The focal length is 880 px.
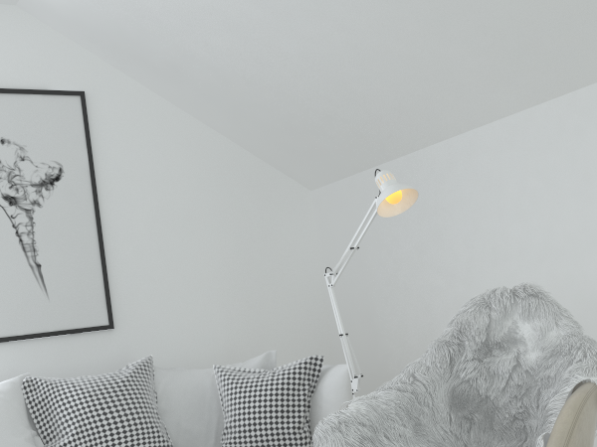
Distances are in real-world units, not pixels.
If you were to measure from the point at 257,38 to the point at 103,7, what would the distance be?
680 mm

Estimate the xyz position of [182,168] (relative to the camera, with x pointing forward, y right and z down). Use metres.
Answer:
(4.21, -0.55, -0.26)

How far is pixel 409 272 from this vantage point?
155 inches

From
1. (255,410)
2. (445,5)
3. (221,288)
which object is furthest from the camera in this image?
(221,288)

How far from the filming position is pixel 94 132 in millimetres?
4010

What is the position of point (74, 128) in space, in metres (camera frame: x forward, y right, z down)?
(3.95, -0.99, -0.42)

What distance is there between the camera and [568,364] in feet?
8.01

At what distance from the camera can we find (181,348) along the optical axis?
405 centimetres

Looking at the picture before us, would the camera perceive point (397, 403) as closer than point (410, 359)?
Yes

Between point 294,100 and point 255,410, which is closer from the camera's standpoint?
point 255,410

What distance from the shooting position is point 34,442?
315 cm

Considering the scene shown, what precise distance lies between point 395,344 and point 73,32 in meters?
2.01

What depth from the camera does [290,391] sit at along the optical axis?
3.28 m

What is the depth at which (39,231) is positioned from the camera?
3789mm

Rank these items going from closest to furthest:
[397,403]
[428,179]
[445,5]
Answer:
[397,403], [445,5], [428,179]

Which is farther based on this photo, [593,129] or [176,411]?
[176,411]

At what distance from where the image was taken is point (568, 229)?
3.18 meters

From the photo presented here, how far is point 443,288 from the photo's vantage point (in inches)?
148

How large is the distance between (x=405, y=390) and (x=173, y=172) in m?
1.96

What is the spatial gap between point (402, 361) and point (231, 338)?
82 cm

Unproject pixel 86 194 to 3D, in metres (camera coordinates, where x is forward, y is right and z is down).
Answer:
(3.93, -0.94, -0.13)

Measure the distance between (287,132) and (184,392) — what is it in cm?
132

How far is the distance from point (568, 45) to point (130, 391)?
2.01 m
